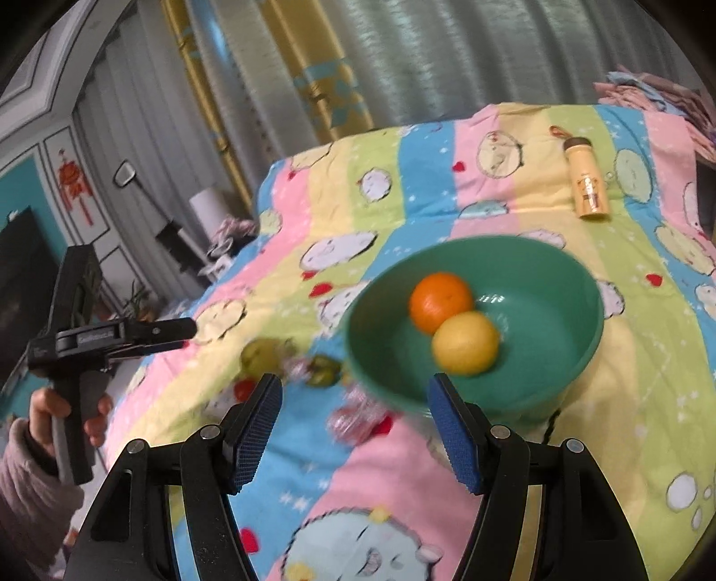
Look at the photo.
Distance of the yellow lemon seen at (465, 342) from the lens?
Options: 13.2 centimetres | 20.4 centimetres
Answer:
20.4 centimetres
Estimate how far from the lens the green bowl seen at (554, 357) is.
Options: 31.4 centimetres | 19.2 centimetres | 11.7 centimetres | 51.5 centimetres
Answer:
19.2 centimetres
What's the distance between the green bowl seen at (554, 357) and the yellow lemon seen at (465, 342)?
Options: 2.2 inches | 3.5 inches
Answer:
3.5 inches
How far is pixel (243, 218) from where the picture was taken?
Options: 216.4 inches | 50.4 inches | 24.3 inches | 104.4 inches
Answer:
50.4 inches
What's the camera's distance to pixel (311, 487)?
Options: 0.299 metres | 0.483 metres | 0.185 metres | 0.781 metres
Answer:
0.185 metres
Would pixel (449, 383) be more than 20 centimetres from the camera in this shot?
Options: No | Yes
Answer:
No
